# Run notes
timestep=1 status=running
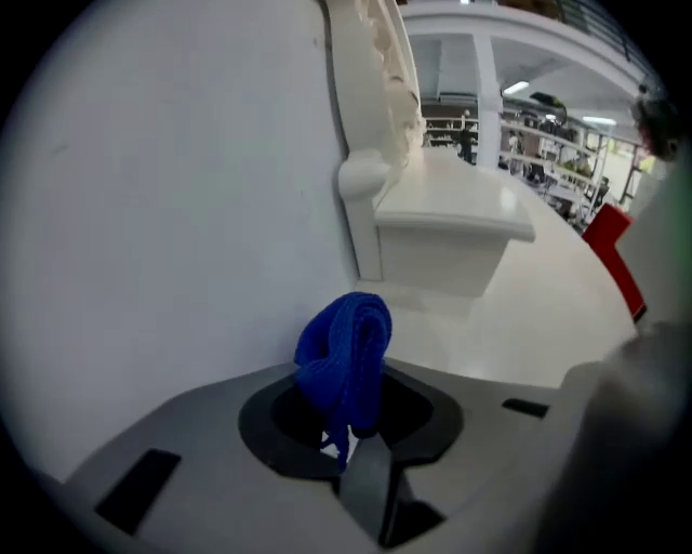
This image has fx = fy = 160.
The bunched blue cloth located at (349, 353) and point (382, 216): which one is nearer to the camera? the bunched blue cloth located at (349, 353)
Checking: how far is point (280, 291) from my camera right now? about 92 millimeters
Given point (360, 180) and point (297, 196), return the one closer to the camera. point (297, 196)
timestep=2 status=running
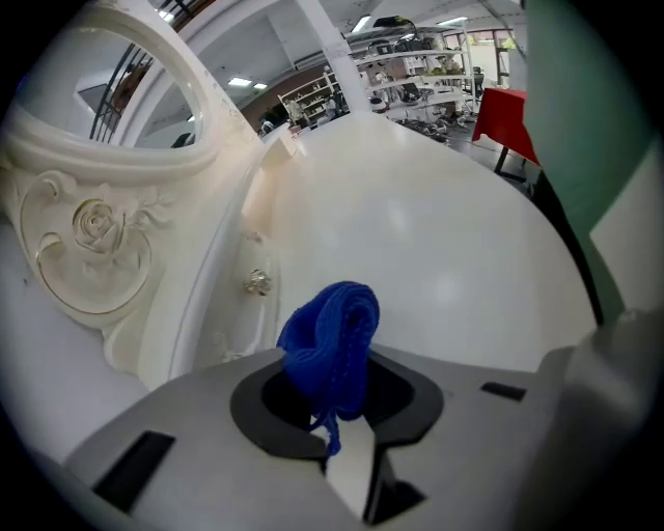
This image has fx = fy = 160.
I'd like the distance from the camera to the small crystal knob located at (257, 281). about 154 millimeters
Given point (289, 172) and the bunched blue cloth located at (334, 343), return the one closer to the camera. the bunched blue cloth located at (334, 343)
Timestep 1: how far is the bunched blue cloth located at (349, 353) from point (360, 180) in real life about 123 millimeters
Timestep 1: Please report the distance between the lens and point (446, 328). about 135 millimeters
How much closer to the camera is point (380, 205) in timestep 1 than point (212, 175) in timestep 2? 119 millimeters
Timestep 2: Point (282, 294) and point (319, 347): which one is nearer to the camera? point (319, 347)
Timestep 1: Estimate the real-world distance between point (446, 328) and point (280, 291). about 144 millimeters
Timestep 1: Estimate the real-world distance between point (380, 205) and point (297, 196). about 74 millimeters
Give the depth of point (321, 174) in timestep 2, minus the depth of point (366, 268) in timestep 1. 113 millimeters
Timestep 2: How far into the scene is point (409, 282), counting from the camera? about 132 millimeters
